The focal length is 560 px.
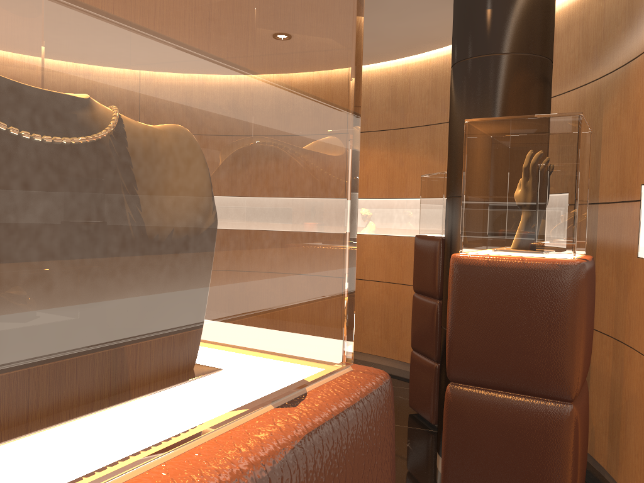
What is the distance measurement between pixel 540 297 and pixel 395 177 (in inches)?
165

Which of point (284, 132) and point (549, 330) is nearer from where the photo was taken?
point (284, 132)

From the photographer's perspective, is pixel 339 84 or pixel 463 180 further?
pixel 463 180

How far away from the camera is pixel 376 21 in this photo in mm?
4762

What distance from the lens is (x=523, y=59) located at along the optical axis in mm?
3240

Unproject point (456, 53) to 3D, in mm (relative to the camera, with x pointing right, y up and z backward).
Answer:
(838, 1167, -3466)

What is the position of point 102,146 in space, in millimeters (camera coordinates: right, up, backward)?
(-90, 39, -228)

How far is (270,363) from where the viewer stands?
0.34 metres

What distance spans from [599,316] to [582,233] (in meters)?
1.85

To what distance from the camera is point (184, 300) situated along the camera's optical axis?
0.27 meters

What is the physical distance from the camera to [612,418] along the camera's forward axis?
11.1ft

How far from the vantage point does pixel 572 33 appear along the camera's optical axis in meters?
4.06

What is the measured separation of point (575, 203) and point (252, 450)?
6.09 feet

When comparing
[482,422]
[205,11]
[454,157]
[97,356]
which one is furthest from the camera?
[454,157]

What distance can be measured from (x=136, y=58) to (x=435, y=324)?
13.9 feet

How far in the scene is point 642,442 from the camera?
294cm

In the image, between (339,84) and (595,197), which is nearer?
(339,84)

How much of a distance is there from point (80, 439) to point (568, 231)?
6.34 feet

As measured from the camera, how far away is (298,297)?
0.36 m

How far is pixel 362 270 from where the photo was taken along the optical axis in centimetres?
632

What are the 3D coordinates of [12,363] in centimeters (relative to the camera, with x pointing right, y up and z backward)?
(-11, -4, -20)

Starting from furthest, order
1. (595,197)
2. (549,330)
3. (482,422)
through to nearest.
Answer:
1. (595,197)
2. (482,422)
3. (549,330)
